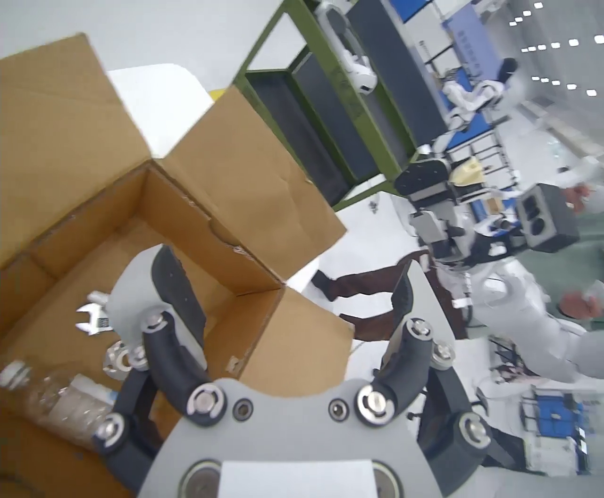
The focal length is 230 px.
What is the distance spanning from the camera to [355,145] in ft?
3.798

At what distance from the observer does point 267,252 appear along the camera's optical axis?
0.279m

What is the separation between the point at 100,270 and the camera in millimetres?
310

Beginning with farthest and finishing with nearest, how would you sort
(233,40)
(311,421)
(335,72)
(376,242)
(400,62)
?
1. (376,242)
2. (233,40)
3. (400,62)
4. (335,72)
5. (311,421)

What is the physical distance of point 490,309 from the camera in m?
0.355

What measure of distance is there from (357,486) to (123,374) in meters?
0.374

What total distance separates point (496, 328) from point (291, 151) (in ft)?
2.790

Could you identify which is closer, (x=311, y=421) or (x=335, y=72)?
(x=311, y=421)

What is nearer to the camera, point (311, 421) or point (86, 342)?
point (311, 421)

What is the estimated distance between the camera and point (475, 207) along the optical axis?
3.608 m

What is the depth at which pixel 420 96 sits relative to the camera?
1001 millimetres

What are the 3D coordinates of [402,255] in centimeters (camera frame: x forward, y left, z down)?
(240.5, -116.9, 3.7)

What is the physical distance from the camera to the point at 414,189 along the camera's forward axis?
27.9 centimetres

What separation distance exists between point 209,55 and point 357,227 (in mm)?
1660

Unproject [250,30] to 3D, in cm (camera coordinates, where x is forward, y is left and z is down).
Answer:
(175.0, 35.2, -182.1)

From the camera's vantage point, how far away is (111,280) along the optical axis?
0.318 metres

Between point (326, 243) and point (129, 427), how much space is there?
0.255m

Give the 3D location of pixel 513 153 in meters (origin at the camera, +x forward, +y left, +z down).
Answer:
(4.376, -4.604, -2.060)

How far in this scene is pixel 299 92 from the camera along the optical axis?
1092mm

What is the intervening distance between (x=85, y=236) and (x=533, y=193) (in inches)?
19.15

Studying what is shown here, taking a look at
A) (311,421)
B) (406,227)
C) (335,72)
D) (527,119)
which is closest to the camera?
(311,421)

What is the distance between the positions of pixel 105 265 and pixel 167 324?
33.1cm
